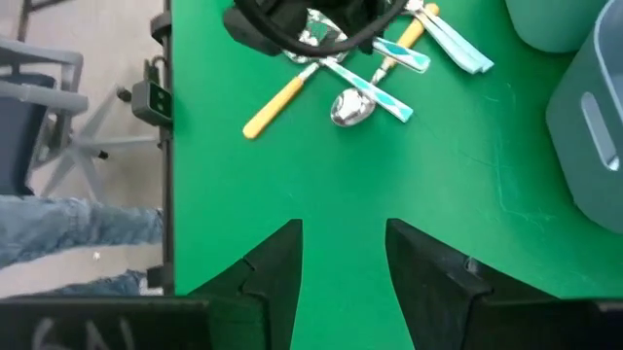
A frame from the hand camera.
Please say distance from gripper finger tip until the pale blue handle near (390, 103). (in inches) Answer in a sentence. The pale blue handle near (390, 103) lies roughly 10.7 in from the fingertips.
I need to know whether the light blue handle near (412, 58) is less than 3.2 in from the hand's fingertips. Write 1 for yes and 0 for no. 0
Up-down offset from the TCP line to the spoon near (353, 106), per the wrist camera (inches)? Answer in a sentence. Measured in the wrist cam image, the spoon near (353, 106)'s vertical distance from the end effector's aim line is 0.3 in up.
is the spoon near (353, 106) left of the jaws
Write 1 for yes and 0 for no. 0
How much more must the gripper move forward for its fingers to be level with the spoon near (353, 106) (inches)? Answer in a sentence. Along the gripper's pointing direction, the spoon near (353, 106) lies ahead of the fingertips by 10.3 in.
